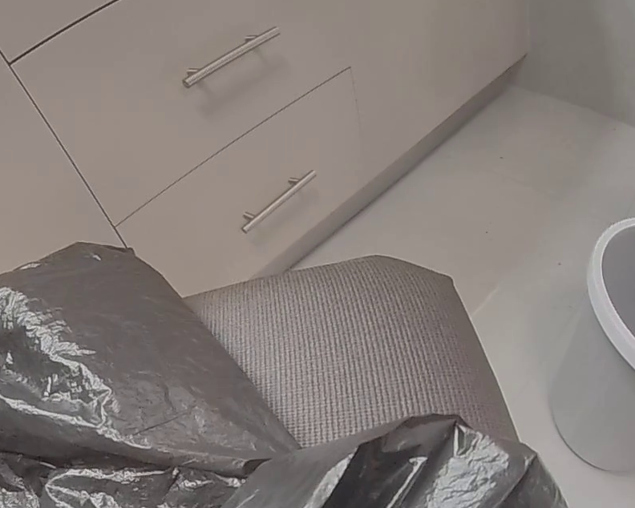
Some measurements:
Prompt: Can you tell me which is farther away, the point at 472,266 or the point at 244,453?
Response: point at 472,266

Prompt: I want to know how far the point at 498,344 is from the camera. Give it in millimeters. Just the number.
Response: 686

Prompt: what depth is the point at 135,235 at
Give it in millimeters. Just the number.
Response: 497

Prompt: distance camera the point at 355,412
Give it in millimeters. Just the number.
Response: 149

